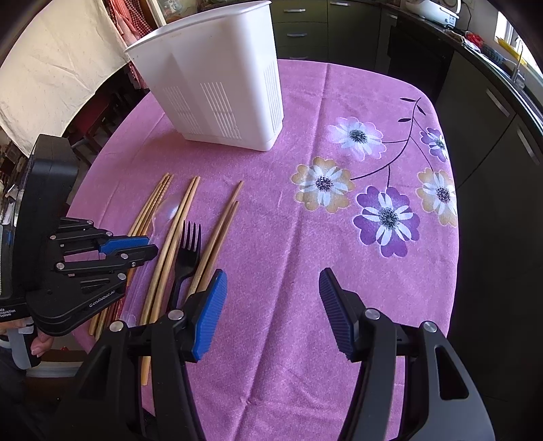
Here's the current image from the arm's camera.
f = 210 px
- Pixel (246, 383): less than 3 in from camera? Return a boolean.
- false
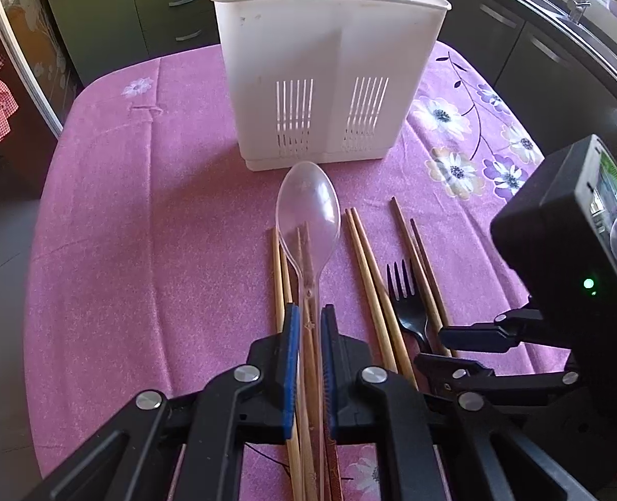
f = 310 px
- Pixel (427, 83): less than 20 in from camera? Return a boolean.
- true
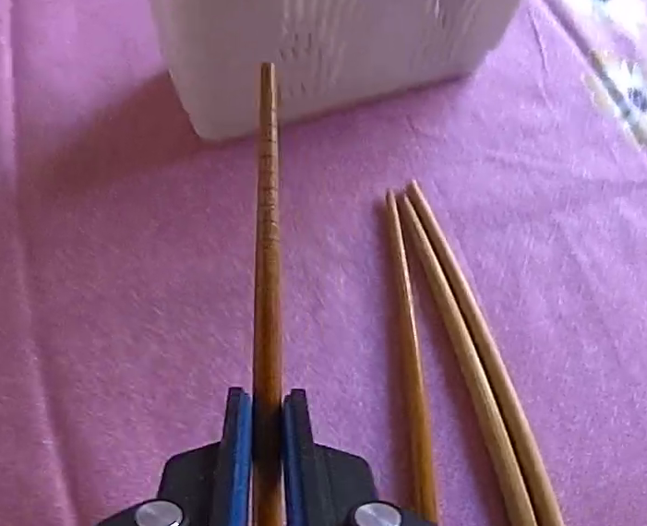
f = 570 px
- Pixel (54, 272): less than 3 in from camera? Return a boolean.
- false
